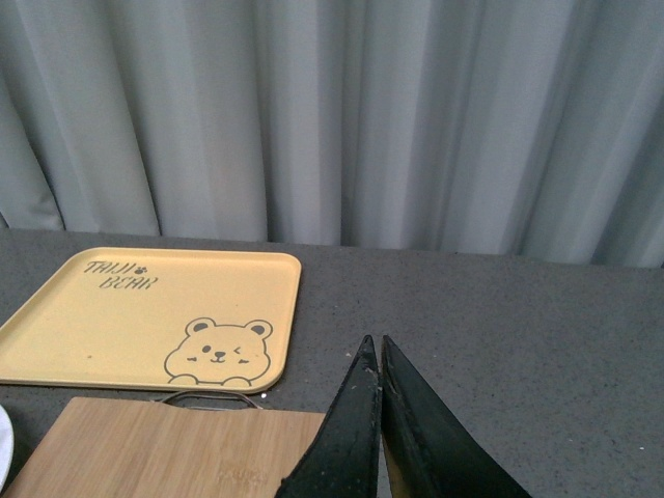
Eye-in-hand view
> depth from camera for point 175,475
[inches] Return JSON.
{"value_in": 11.9}
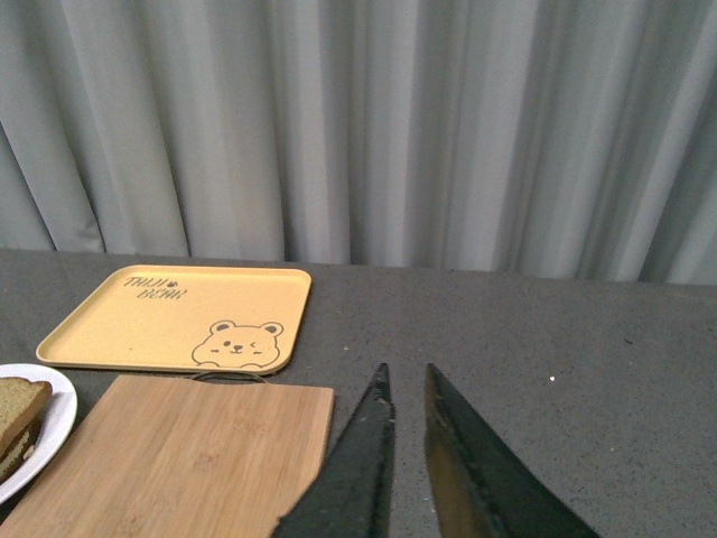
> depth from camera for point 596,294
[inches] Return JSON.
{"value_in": 25.7}
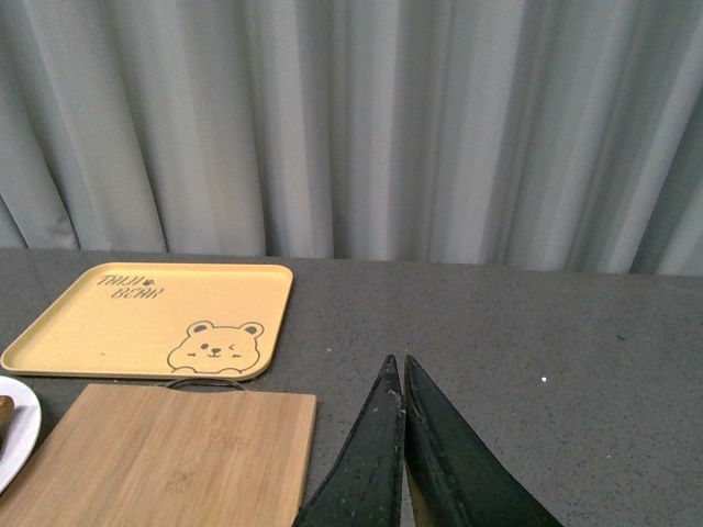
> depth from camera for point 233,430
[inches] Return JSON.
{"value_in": 15.6}
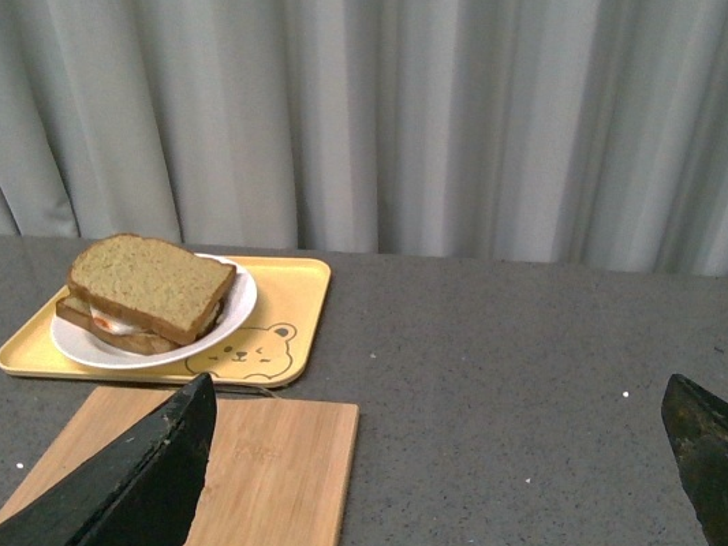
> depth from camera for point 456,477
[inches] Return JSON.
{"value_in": 16.5}
